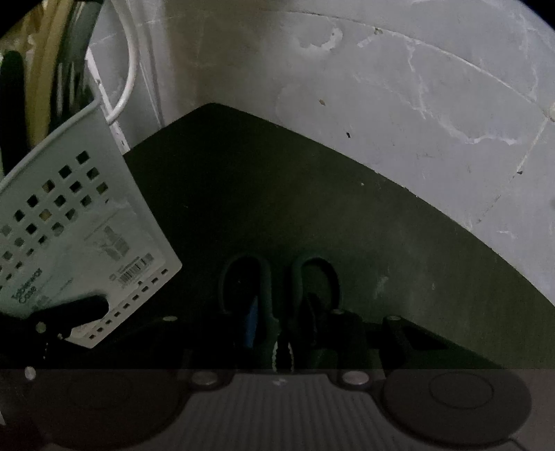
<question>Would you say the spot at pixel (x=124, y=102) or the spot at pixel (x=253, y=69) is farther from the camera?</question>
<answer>The spot at pixel (x=124, y=102).</answer>
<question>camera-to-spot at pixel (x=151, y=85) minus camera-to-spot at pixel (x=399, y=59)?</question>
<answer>25.6 cm.</answer>
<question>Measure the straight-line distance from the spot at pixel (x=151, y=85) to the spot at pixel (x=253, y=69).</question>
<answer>29.8 cm.</answer>
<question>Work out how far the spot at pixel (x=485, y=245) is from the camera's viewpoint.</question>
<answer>19.3 cm.</answer>
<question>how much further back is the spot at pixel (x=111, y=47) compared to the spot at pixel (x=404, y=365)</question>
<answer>24.5 cm.</answer>
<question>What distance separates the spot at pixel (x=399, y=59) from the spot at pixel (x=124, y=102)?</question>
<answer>43.4 cm.</answer>
